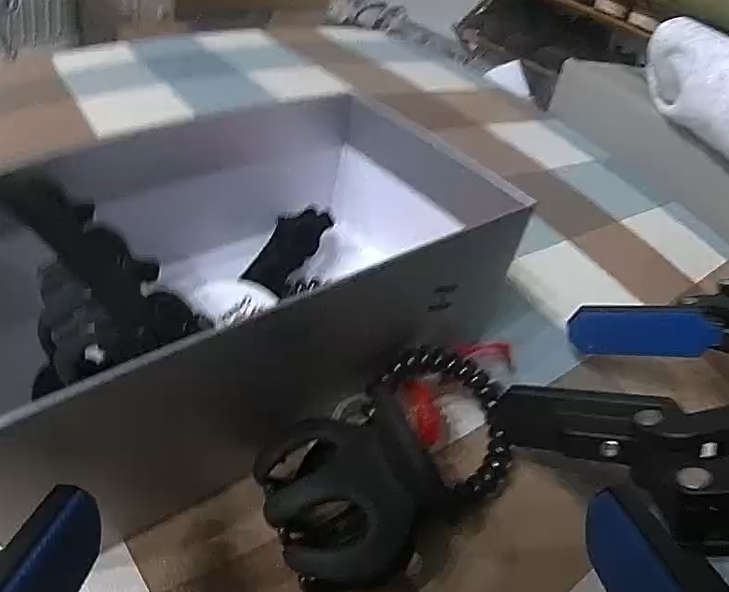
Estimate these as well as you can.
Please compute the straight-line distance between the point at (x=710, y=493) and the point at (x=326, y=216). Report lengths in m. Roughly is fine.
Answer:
0.18 m
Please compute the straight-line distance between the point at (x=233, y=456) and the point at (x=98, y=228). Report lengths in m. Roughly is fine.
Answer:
0.07 m
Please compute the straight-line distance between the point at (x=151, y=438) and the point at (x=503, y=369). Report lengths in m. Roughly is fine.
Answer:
0.12 m
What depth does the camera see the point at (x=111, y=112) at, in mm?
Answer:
320 mm
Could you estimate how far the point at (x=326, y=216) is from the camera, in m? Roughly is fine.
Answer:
0.23 m
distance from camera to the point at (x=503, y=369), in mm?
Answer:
197 mm
